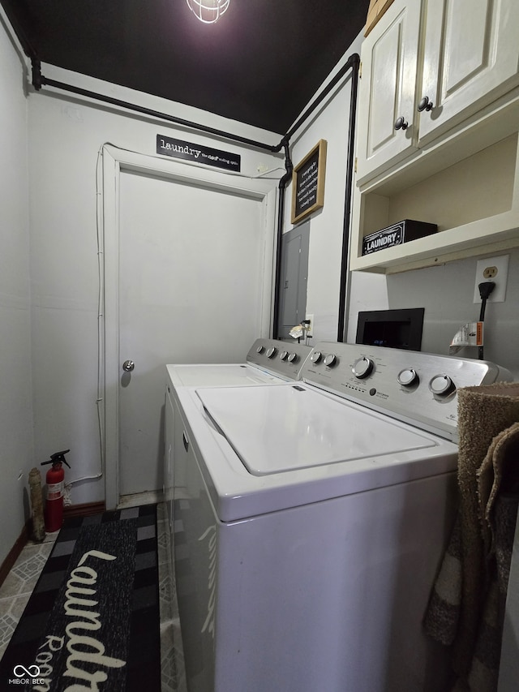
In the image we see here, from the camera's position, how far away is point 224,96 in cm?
180

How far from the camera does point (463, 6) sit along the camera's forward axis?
69cm

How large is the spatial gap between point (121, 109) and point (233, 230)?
964 millimetres

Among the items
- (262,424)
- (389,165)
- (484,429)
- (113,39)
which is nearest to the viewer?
(484,429)

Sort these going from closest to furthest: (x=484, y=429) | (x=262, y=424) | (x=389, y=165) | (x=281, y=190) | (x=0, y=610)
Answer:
(x=484, y=429) → (x=262, y=424) → (x=389, y=165) → (x=0, y=610) → (x=281, y=190)

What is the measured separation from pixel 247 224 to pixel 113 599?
2.28 metres

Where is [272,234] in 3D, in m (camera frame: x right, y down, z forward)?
(0.10, -0.86, 2.18)

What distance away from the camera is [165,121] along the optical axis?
184cm

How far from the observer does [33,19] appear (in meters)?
1.36

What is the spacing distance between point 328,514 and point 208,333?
5.73 feet

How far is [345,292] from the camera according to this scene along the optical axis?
148cm

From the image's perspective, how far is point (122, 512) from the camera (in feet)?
5.94

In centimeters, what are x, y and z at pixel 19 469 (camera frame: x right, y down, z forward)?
(-128, 66, 151)

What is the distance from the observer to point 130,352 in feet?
6.28

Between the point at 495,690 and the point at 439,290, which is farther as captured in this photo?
the point at 439,290

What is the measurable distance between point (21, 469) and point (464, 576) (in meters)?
1.96

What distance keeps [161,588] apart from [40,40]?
2.78 metres

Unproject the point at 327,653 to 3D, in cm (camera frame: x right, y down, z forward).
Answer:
(12, 55, 50)

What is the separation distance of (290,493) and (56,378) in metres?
1.83

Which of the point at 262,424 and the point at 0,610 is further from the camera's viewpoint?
the point at 0,610

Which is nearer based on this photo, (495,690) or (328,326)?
(495,690)

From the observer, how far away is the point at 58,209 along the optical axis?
5.48 ft

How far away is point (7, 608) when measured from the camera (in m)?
1.17
